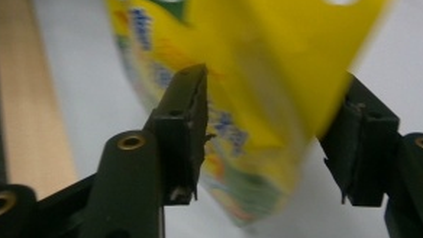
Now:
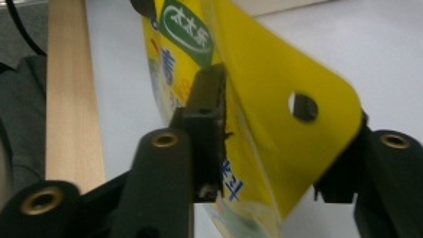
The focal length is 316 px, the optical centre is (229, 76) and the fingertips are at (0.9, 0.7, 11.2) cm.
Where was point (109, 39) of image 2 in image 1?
[65, 31]
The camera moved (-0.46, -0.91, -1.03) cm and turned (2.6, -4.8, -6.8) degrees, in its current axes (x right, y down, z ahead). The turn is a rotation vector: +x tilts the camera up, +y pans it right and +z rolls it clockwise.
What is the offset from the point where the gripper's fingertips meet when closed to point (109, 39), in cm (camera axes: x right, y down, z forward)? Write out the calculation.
In image 1: (65, 31)
Lens distortion: small
Without the rotation = (65, 31) rotated by (-2.6, 4.8, 6.8) degrees = (103, 30)
Shift in y = 30 - 39 = -9 px, too small to triangulate
Depth by eye: about 33.4 cm
Right of the camera = (x - centre x) * depth / focal length = (109 - 229) * 33.4 / 316 = -12.7 cm
Down from the camera = (y - centre y) * depth / focal length = (39 - 76) * 33.4 / 316 = -3.9 cm
From the fingertips = (right, down, depth) - fingertips = (-12.7, -3.9, 33.4) - (0.9, 0.7, 11.2) = (-13.6, -4.6, 22.2) cm
Between the fingers? no
